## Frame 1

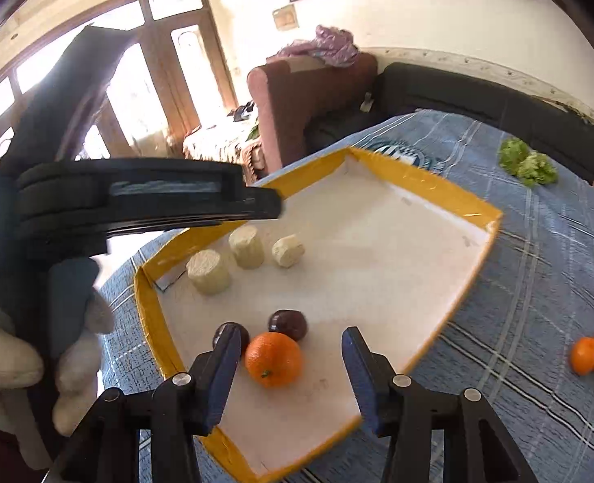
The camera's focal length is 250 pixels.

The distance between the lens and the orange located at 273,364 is 138 millimeters.
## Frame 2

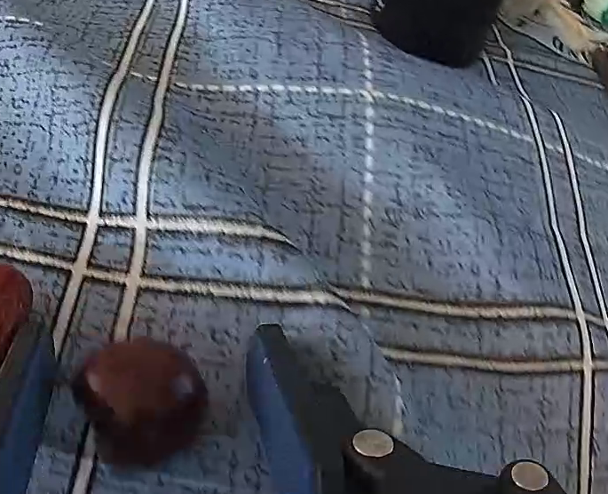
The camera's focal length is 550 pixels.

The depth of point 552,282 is 160 millimeters.
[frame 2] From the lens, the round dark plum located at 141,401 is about 101 millimeters away.
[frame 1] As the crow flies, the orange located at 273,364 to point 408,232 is 193 millimeters.
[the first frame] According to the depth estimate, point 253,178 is 1685 millimeters from the camera.
